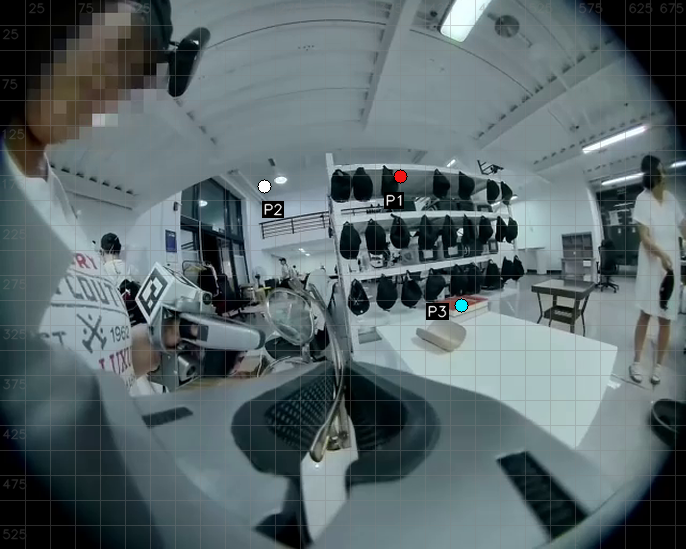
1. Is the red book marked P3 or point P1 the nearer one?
the red book marked P3
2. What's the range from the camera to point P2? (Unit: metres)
5.53 m
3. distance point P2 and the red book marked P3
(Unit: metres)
7.18 m
